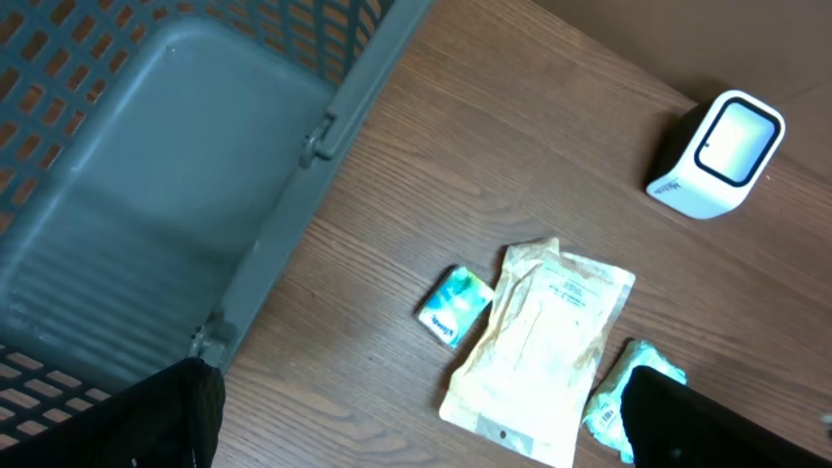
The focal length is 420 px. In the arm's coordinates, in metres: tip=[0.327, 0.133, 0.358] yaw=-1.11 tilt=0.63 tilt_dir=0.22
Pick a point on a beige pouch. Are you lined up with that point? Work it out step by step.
Beige pouch: at (521, 382)
Where the gripper would land if lowered vertically: (358, 317)
Offset right in the image: about 0.168 m
Offset up in the image: about -0.064 m
Image right, in the arm's axes = (cos(yaw), sin(yaw)) = (cos(-1.11), sin(-1.11)) = (0.445, -0.896)
Image up, in the arm's axes = (-sin(yaw), cos(yaw)) = (0.896, 0.445)
Move = offset right * image right + offset up * image up = 0.168 * (0.445, -0.896) + (-0.064) * (0.896, 0.445) = (0.017, -0.179) m
New position = tip + move = (0.327, 0.133) + (0.017, -0.179) = (0.344, -0.046) m
Distance to move = sqrt(0.017^2 + (-0.179)^2) = 0.180 m
Lined up (within 0.02 m)? 0.180 >= 0.02, so no
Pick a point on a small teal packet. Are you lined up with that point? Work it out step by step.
Small teal packet: at (460, 298)
Where the gripper would land if lowered vertically: (358, 317)
Offset right in the image: about 0.104 m
Offset up in the image: about 0.022 m
Image right, in the arm's axes = (cos(yaw), sin(yaw)) = (cos(-1.11), sin(-1.11)) = (0.445, -0.896)
Image up, in the arm's axes = (-sin(yaw), cos(yaw)) = (0.896, 0.445)
Move = offset right * image right + offset up * image up = 0.104 * (0.445, -0.896) + 0.022 * (0.896, 0.445) = (0.066, -0.083) m
New position = tip + move = (0.327, 0.133) + (0.066, -0.083) = (0.393, 0.050) m
Distance to move = sqrt(0.066^2 + (-0.083)^2) = 0.106 m
Lined up (within 0.02 m)? 0.106 >= 0.02, so no
